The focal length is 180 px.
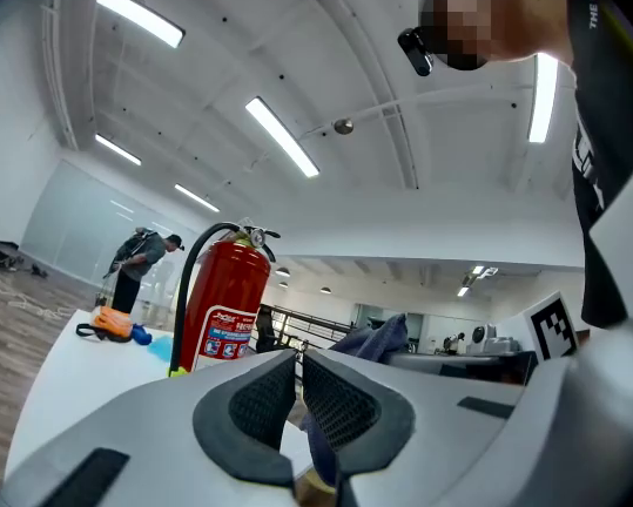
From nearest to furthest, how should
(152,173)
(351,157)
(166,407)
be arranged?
1. (166,407)
2. (351,157)
3. (152,173)

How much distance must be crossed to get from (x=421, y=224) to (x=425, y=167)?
2.993ft

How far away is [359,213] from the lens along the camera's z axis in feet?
10.598

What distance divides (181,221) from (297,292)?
399.9 cm

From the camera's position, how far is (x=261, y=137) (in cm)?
279.6

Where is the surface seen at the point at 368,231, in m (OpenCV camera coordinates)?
(0.892, -0.377, 3.029)

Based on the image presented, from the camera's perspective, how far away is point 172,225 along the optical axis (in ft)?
12.579

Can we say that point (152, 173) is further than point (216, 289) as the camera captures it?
Yes

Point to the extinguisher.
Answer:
[226,310]

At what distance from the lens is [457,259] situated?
214.4 centimetres

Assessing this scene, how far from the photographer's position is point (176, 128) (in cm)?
256.8

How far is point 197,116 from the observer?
238.1 centimetres

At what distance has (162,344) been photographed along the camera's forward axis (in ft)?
1.630

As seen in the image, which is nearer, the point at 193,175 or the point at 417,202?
the point at 417,202

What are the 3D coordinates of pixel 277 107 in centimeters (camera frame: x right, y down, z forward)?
(-52.4, -218.5, 219.1)

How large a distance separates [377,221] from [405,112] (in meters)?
1.699

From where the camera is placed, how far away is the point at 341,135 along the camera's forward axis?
2505 millimetres

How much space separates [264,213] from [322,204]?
75.02 inches
